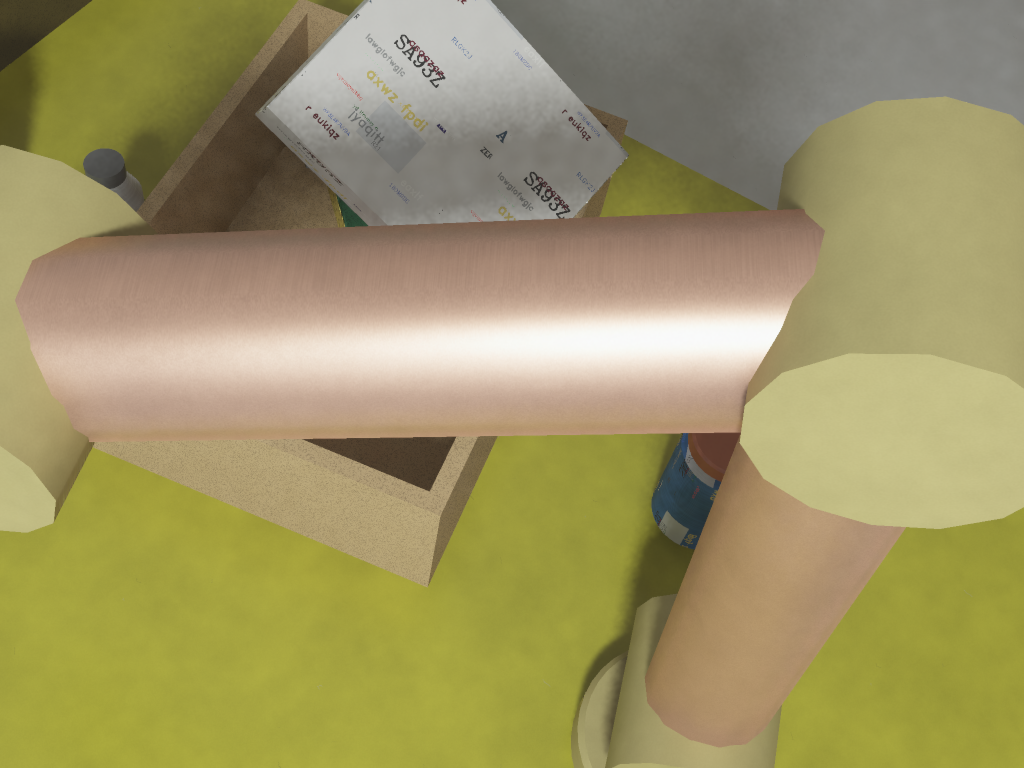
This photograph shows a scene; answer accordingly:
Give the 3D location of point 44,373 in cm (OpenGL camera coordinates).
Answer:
(-16.5, 0.4, -42.6)

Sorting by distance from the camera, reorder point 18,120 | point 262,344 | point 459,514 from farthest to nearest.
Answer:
point 18,120 > point 459,514 > point 262,344

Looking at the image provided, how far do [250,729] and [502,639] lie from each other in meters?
0.19

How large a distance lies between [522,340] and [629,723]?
1.327 feet

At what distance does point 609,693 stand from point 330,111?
1.462ft

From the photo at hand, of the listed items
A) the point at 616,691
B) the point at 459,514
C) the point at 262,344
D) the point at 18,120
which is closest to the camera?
the point at 262,344

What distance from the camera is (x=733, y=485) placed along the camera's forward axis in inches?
20.20

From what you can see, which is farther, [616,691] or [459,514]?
[459,514]

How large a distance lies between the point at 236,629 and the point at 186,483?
12.1cm

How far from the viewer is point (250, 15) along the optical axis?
3.881 ft

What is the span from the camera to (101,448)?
910 millimetres

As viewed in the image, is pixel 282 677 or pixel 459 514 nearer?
pixel 282 677

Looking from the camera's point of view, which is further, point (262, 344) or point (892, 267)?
point (262, 344)

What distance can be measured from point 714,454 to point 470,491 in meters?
0.20

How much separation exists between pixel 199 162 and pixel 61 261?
0.52 metres

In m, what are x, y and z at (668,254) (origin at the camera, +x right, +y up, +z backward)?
(0.052, 0.043, -0.400)

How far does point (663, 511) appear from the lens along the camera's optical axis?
3.008 ft

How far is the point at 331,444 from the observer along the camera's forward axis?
3.080ft

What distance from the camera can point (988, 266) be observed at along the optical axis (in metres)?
0.37

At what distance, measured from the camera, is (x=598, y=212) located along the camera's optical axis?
3.522ft

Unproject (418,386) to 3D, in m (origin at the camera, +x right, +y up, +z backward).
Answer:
(-0.032, -0.001, -0.410)

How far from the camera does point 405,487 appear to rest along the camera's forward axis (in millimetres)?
797

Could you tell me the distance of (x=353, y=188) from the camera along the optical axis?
2.791ft
